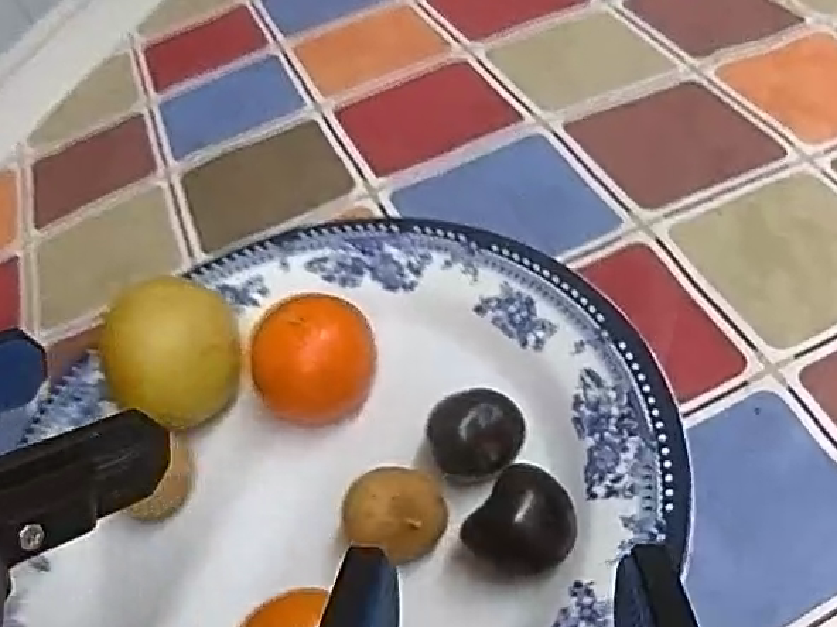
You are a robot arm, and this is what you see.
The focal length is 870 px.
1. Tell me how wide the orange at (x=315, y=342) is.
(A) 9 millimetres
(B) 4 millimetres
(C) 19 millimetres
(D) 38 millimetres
(D) 38 millimetres
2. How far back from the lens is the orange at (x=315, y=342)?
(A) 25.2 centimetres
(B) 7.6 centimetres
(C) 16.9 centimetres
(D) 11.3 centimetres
(A) 25.2 centimetres
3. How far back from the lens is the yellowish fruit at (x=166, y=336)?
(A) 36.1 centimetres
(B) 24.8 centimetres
(B) 24.8 centimetres
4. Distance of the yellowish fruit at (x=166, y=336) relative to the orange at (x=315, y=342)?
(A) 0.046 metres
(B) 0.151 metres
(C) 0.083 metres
(A) 0.046 metres
